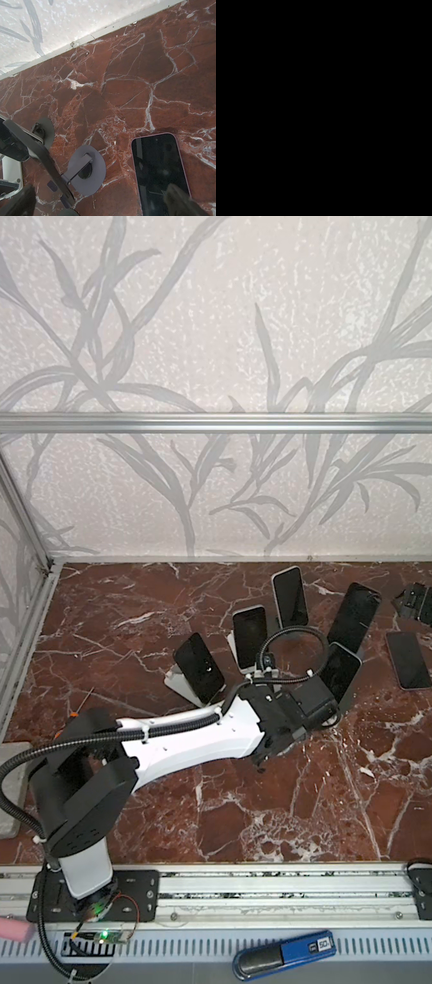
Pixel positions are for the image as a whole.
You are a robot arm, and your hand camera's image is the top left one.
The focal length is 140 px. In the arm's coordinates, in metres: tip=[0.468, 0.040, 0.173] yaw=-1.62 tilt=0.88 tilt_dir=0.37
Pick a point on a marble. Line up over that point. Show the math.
Marble: at (206, 82)
Where the gripper would land: (142, 173)
Error right in the picture ≈ 0.111 m
Error up in the picture ≈ 0.130 m
Picture right, in the arm's axes = (cos(yaw), sin(yaw)) = (cos(-1.62), sin(-1.62)) = (-0.049, -0.999)
Picture up, in the arm's axes = (-sin(yaw), cos(yaw)) = (0.999, -0.049)
Move = error right × picture right + error up × picture up = 0.111 × (-0.049, -0.999) + 0.130 × (0.999, -0.049) = (0.124, -0.117) m
Target = tip + move = (0.468, 0.040) + (0.124, -0.117) = (0.592, -0.077) m
Distance to move = √(0.124² + (-0.117)²) = 0.170 m
Already lined up (within 0.02 m)? 0.170 ≥ 0.02, so no
